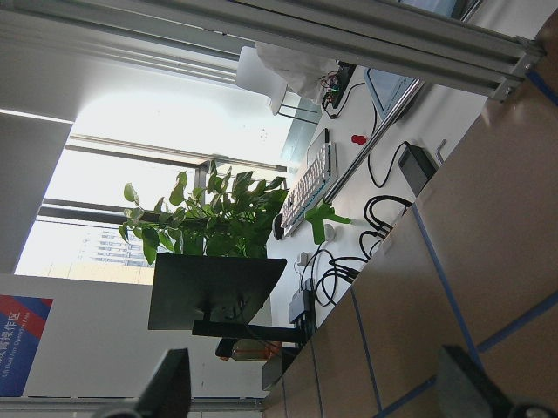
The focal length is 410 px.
(1) How far does point [518, 286] lie from the point of view of this shot?
Solution: 42.9 centimeters.
(2) Would you say point [173, 271] sits under 60 centimeters away from the camera? Yes or no?
Solution: No.
(3) For this image, determine the depth of point [435, 326].
Solution: 54.7 centimeters.
(4) Who is nearer to the camera, point [170, 382] or point [506, 150]?
Solution: Point [170, 382].
(5) Need the farther of point [87, 285] and point [542, 258] from the camera.
Solution: Point [87, 285].
(6) How far is point [173, 271] located from point [518, 286]?
Solution: 75.8 centimeters.
